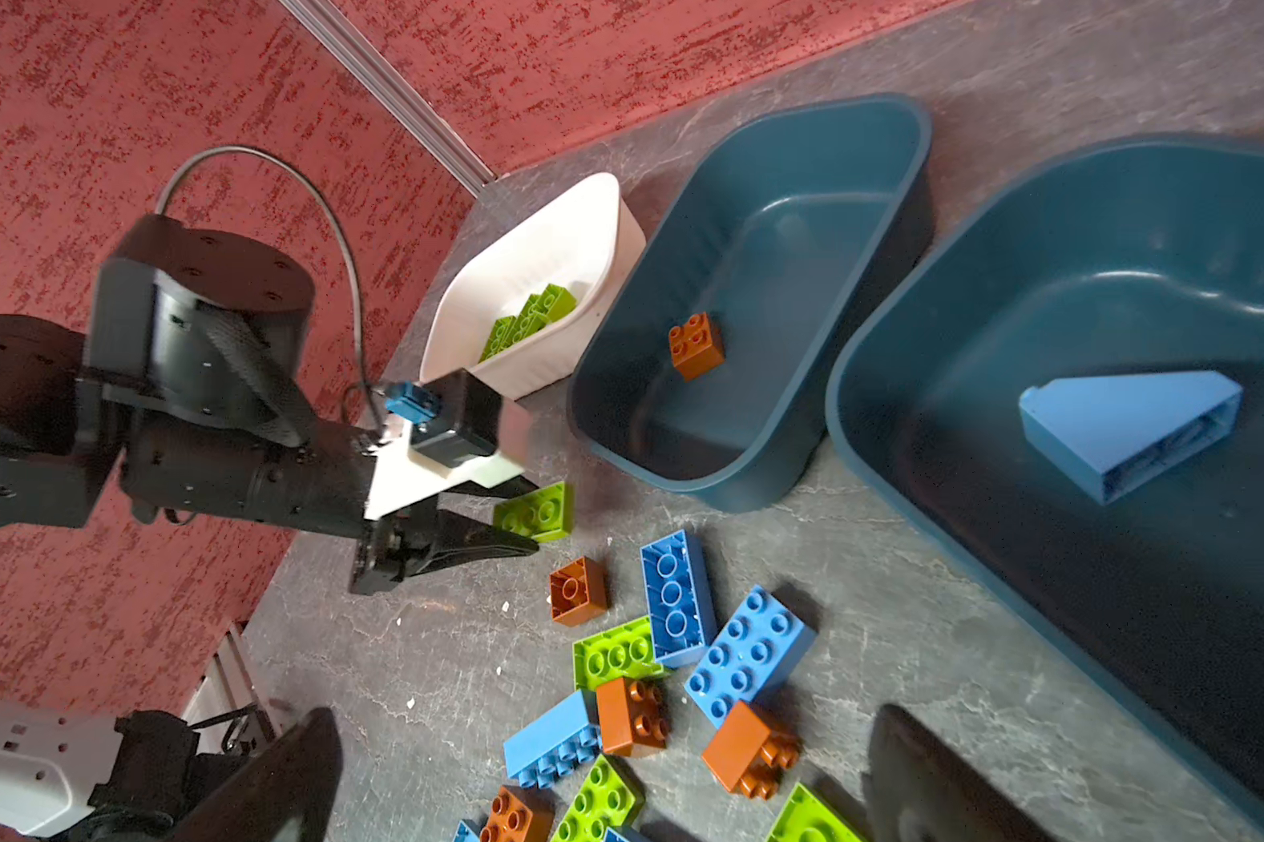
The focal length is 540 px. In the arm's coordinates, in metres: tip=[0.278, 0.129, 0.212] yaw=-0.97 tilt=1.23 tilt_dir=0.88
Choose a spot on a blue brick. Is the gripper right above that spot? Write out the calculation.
Blue brick: at (761, 643)
Going straight down, the gripper lands at: (890, 820)
Gap right in the picture ≈ -0.030 m
Gap up in the picture ≈ 0.067 m
Picture right, in the arm's axes = (cos(yaw), sin(yaw)) = (cos(-0.97), sin(-0.97)) = (0.565, -0.825)
Picture up, in the arm's axes = (-sin(yaw), cos(yaw)) = (0.825, 0.565)
Move = gap right · picture right + gap up · picture up = -0.030 · (0.565, -0.825) + 0.067 · (0.825, 0.565) = (0.038, 0.063) m
New position = tip + move = (0.278, 0.129) + (0.038, 0.063) = (0.316, 0.192) m
Distance to move = √(0.038² + 0.063²) = 0.074 m
Lined up (within 0.02 m)? 0.074 ≥ 0.02, so no
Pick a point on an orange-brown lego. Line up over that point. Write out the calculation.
Orange-brown lego: at (750, 751)
Going straight down, the gripper lands at: (890, 820)
Gap right in the picture ≈ -0.041 m
Gap up in the picture ≈ 0.025 m
Picture right, in the arm's axes = (cos(yaw), sin(yaw)) = (cos(-0.97), sin(-0.97)) = (0.565, -0.825)
Picture up, in the arm's axes = (-sin(yaw), cos(yaw)) = (0.825, 0.565)
Move = gap right · picture right + gap up · picture up = -0.041 · (0.565, -0.825) + 0.025 · (0.825, 0.565) = (-0.003, 0.048) m
New position = tip + move = (0.278, 0.129) + (-0.003, 0.048) = (0.275, 0.177) m
Distance to move = √((-0.003)² + 0.048²) = 0.048 m
Lined up to begin with (within 0.02 m)? 0.048 ≥ 0.02, so no
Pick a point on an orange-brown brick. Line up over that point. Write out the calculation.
Orange-brown brick: at (632, 723)
Going straight down, the gripper lands at: (890, 820)
Gap right in the picture ≈ -0.104 m
Gap up in the picture ≈ 0.043 m
Picture right, in the arm's axes = (cos(yaw), sin(yaw)) = (cos(-0.97), sin(-0.97)) = (0.565, -0.825)
Picture up, in the arm's axes = (-sin(yaw), cos(yaw)) = (0.825, 0.565)
Move = gap right · picture right + gap up · picture up = -0.104 · (0.565, -0.825) + 0.043 · (0.825, 0.565) = (-0.023, 0.110) m
New position = tip + move = (0.278, 0.129) + (-0.023, 0.110) = (0.255, 0.239) m
Distance to move = √((-0.023)² + 0.110²) = 0.112 m
Lined up to begin with (within 0.02 m)? 0.112 ≥ 0.02, so no
